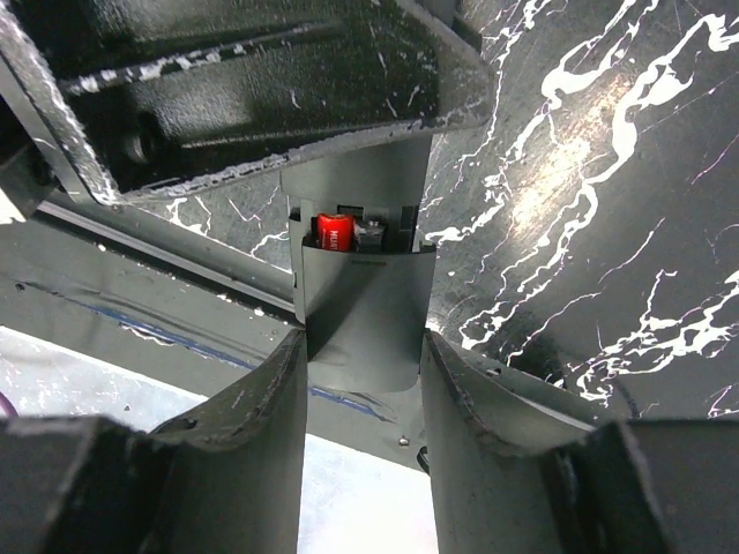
### For pixel x=240, y=528 and pixel x=341, y=192, whose distance to the camera is larger?
Pixel x=341, y=192, by depth.

### Estimate the real-world distance between pixel x=151, y=292 and pixel x=240, y=528.
It's about 296 mm.

### How much more remote from the camera is pixel x=56, y=212 than pixel x=311, y=31?
That's about 217 mm.

### Taking depth into account, what's the distance between pixel x=247, y=267 and pixel x=644, y=281?
Looks like 262 mm.

### What's the range from the camera to pixel x=247, y=267?
I'd estimate 311 mm.

### How far is pixel x=151, y=292 from where the picture was taken?
326 mm from the camera.

### Depth estimate for pixel x=644, y=281, please.
Somewhere near 288 mm.

### Taking depth into account, what's the distance between pixel x=56, y=212 and pixel x=341, y=192?
Close to 276 mm.

